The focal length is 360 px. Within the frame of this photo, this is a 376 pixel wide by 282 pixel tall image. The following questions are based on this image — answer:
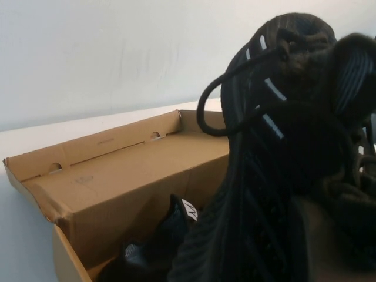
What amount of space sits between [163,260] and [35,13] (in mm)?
424

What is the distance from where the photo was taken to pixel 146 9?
0.65m

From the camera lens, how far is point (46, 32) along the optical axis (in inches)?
23.08

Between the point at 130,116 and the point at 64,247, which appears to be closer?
the point at 64,247

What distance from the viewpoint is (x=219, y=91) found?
88.4 centimetres

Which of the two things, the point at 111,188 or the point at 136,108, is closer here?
the point at 111,188

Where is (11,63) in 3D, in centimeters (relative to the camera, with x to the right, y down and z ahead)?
(-28.7, -14.2, 59.4)

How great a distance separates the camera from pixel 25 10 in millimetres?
549

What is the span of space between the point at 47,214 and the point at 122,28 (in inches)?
15.19

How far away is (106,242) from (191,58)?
451 mm

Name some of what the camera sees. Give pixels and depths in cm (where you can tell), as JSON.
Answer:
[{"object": "held shoe", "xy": [282, 148]}, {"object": "box", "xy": [118, 177], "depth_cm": 48.4}]

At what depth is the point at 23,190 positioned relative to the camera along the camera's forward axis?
46.0 cm

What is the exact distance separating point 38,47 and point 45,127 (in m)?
0.16

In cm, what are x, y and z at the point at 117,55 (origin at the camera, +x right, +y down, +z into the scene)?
(-12.9, -17.7, 67.7)

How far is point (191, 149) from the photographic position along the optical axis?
567mm

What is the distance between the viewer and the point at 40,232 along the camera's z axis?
51.4 cm

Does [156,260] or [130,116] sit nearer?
[156,260]

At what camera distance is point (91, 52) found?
2.125ft
